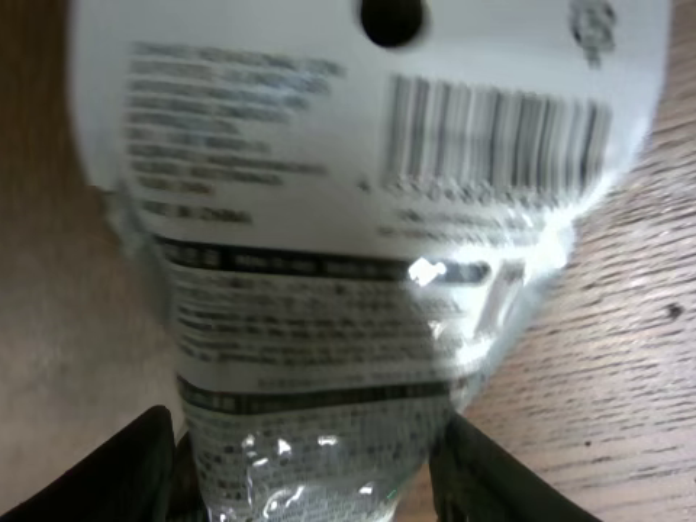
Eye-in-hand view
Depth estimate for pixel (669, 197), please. I'd estimate 0.089 metres.
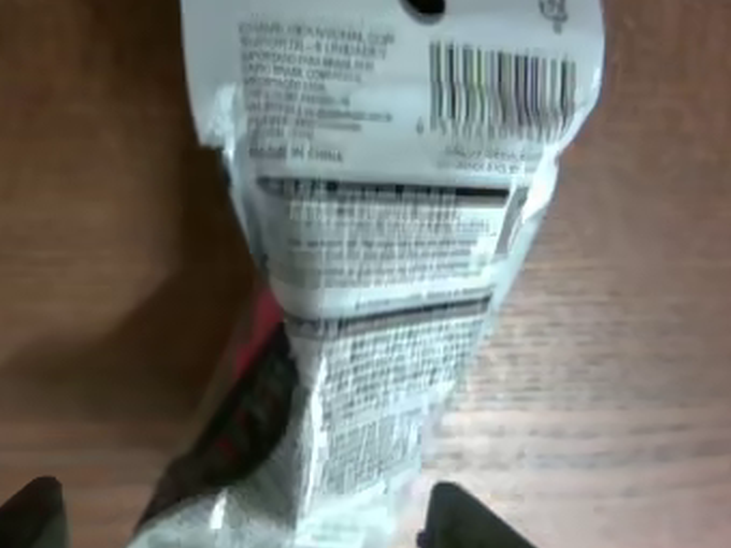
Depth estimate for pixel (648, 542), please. I'd estimate 0.215 metres.
